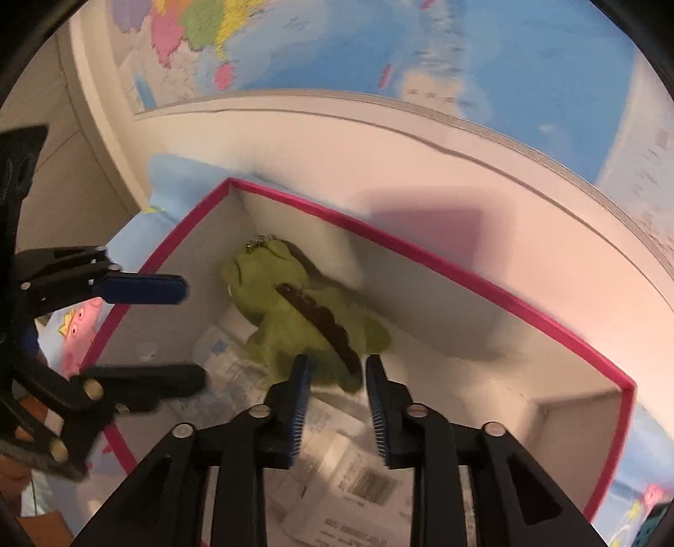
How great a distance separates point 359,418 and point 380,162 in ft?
0.567

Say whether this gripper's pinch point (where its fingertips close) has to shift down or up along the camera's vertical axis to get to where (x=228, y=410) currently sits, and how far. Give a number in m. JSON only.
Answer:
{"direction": "down", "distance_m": 0.047}

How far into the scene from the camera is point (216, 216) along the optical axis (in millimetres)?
173

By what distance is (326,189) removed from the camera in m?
0.212

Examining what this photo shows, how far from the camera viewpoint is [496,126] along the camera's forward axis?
9.2 centimetres

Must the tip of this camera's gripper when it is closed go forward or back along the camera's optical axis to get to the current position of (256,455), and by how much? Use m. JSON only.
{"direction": "back", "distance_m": 0.069}

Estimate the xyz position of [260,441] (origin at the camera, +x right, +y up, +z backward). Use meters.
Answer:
(-0.023, -0.044, -0.066)

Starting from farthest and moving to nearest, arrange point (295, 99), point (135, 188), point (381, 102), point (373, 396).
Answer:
point (135, 188) > point (295, 99) > point (381, 102) > point (373, 396)

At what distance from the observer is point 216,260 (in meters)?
0.193

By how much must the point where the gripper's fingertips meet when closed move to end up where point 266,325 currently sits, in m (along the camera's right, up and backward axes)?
(-0.044, 0.019, -0.019)

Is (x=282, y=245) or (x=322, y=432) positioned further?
(x=282, y=245)

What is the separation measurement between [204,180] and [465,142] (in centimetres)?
31.4

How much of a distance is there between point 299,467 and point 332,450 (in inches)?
0.97

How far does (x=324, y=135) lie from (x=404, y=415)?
0.607 feet

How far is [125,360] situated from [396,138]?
24.5 centimetres

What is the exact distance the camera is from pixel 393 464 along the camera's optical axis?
0.065 metres

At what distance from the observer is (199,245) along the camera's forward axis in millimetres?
172

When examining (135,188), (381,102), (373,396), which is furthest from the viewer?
(135,188)

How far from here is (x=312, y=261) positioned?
7.76 inches

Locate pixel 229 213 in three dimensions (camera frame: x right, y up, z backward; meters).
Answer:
(-0.085, 0.063, -0.182)

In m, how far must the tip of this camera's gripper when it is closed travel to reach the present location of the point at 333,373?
0.008

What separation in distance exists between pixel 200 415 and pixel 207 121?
0.319m

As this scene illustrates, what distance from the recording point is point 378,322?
192 mm

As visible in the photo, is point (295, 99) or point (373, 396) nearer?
point (373, 396)

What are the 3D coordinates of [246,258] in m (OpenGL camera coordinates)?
(-0.064, 0.025, -0.169)

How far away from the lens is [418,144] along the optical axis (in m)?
0.131

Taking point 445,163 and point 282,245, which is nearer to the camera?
point 445,163
